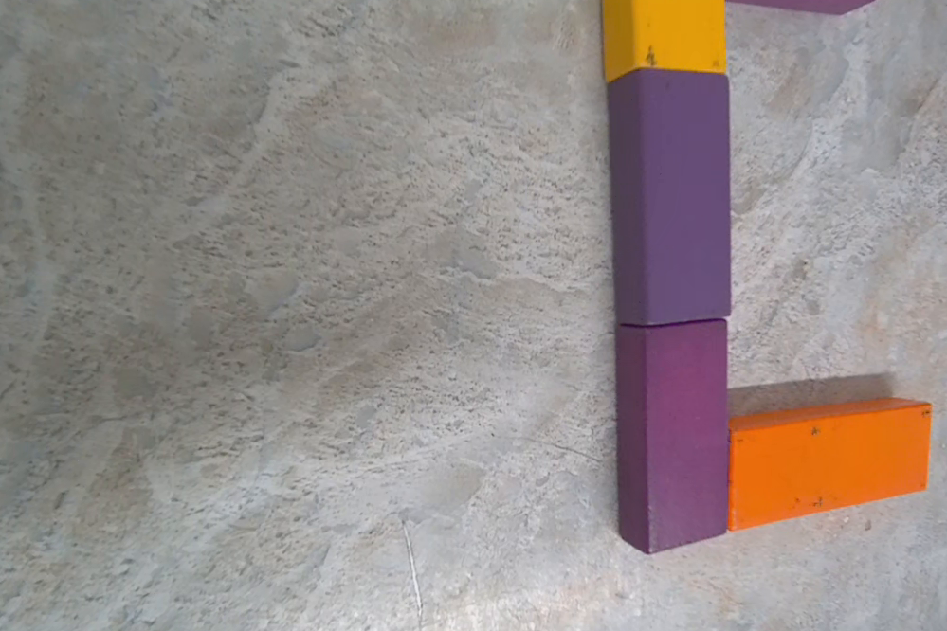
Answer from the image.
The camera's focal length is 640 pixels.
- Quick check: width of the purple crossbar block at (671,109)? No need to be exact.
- Something like 0.03 m.
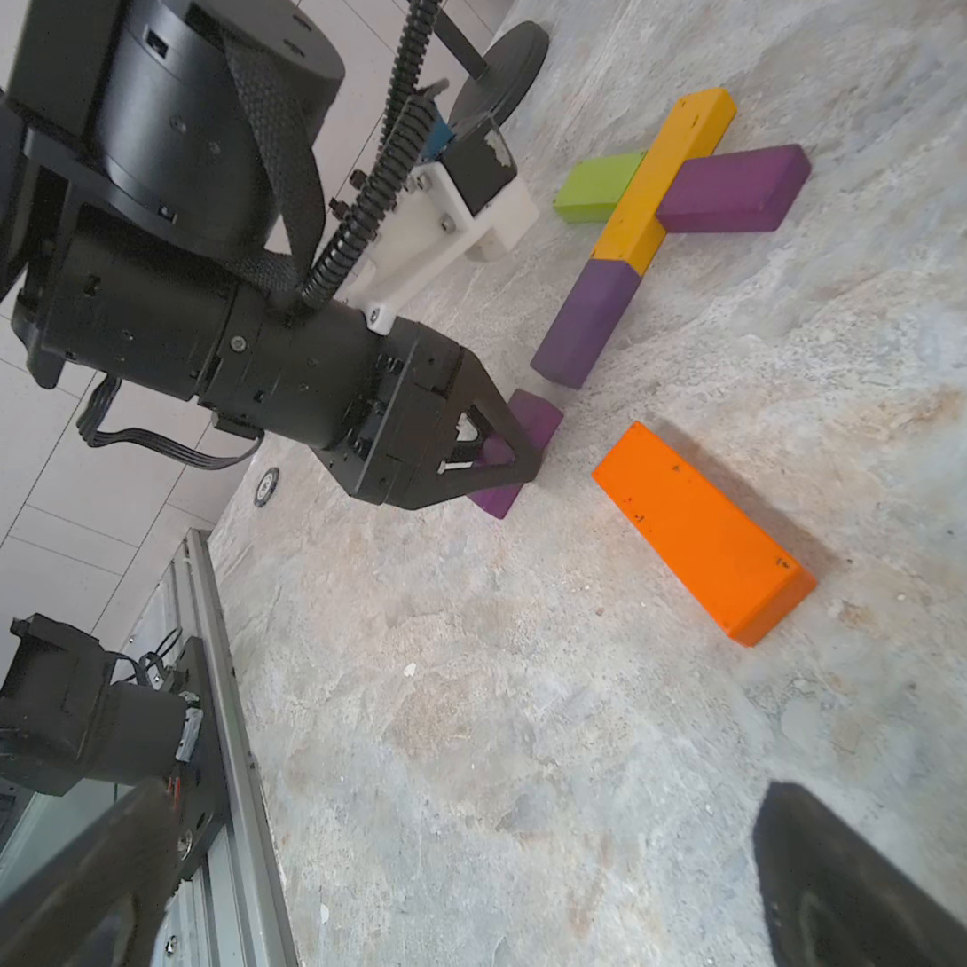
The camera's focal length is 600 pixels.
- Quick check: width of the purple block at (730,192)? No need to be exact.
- Something like 0.03 m.
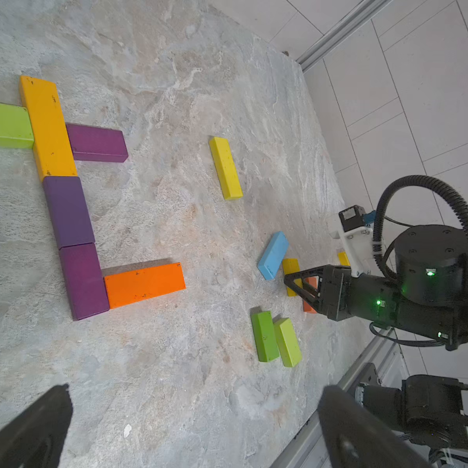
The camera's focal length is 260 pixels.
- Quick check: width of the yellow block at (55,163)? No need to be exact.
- Something like 0.03 m.
